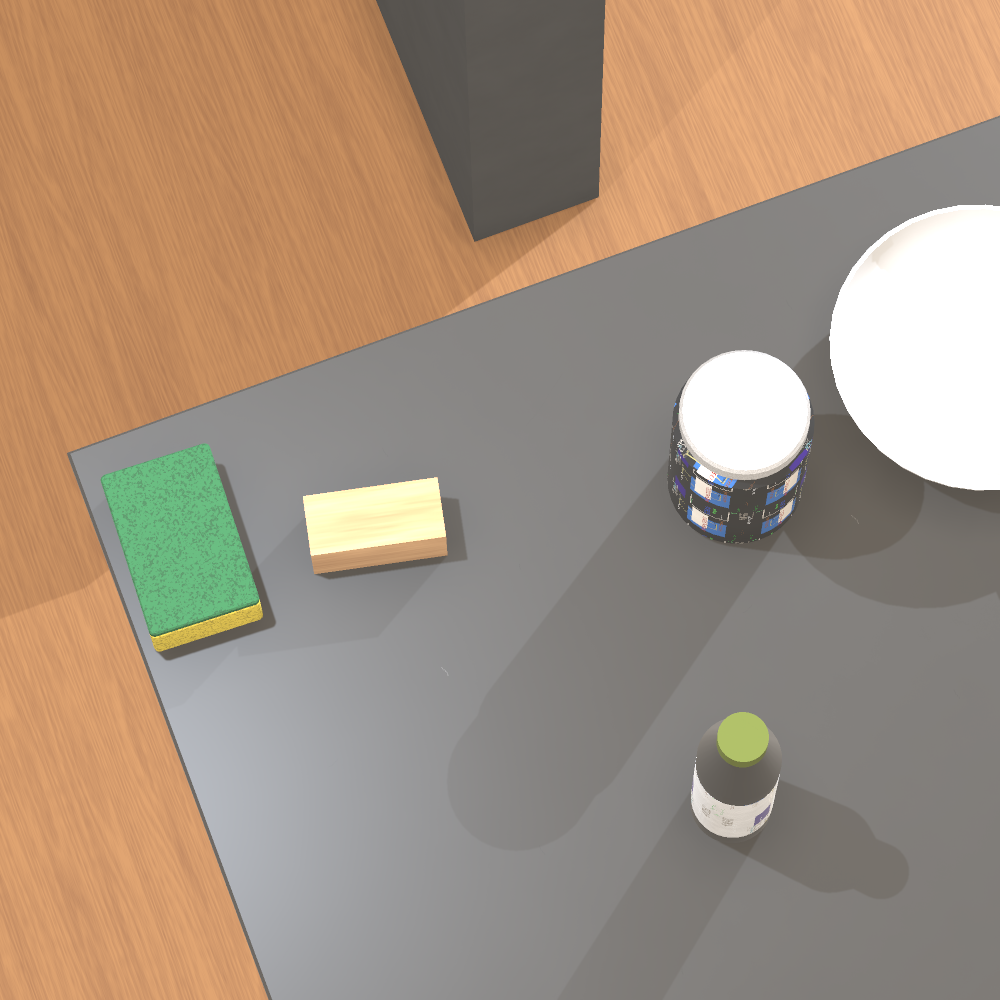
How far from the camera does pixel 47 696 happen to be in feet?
11.415

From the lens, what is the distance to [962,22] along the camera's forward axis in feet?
11.998

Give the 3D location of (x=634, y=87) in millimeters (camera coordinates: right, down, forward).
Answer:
(117, -358, 3641)

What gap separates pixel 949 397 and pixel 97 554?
1.059 m

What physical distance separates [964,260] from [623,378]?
231 millimetres

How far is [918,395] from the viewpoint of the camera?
266.7cm

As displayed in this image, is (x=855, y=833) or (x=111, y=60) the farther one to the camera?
(x=111, y=60)

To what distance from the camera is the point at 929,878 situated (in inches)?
101.41

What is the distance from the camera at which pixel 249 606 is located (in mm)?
2595

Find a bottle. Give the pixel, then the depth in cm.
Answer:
(735, 778), 246.0 cm

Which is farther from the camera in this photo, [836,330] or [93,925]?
[93,925]

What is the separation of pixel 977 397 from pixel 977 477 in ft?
0.206

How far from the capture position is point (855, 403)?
263.8cm

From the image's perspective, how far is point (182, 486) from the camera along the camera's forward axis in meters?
2.615

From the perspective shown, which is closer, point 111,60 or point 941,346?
point 941,346

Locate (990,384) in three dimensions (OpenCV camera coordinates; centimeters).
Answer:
(31.2, -7.3, 266.9)

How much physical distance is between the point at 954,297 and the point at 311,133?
1065 mm

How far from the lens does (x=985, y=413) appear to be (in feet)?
8.737

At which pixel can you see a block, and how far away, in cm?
(375, 525), 260.7 cm
